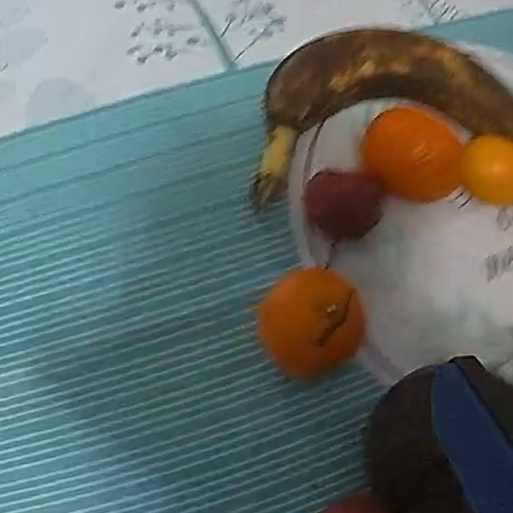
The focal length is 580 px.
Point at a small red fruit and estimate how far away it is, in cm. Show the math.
Pixel: (344, 206)
Endpoints: (303, 205), (382, 208)
Apparent size = sqrt((382 - 303)**2 + (208 - 205)**2) = 79 px
True size ~ 3.1 cm
Distance from the camera = focal length * true size / apparent size = 580 * 3.1 / 79 = 22.8 cm
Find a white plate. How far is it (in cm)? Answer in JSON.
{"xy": [482, 263], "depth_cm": 23.7}
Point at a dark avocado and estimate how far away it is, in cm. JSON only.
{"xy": [411, 462], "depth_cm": 15.9}
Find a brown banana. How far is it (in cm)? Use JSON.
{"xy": [396, 73], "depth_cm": 25.7}
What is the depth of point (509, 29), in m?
0.305
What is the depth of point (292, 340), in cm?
19.5
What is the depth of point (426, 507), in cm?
15.8
